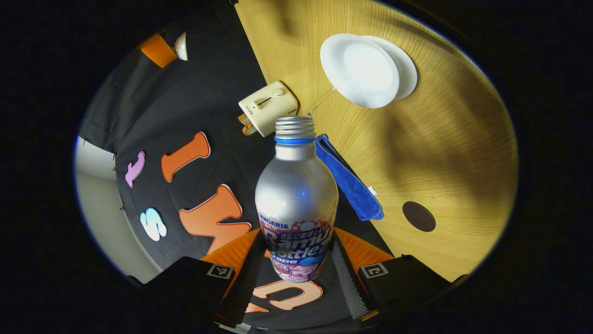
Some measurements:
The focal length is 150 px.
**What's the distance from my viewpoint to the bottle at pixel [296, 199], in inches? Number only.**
3.4

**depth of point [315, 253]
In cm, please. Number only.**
10.3

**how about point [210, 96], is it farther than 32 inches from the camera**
No

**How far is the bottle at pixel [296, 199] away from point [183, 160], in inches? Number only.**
23.2

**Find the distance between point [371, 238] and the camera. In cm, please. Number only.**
46.2

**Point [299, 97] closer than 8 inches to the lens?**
No

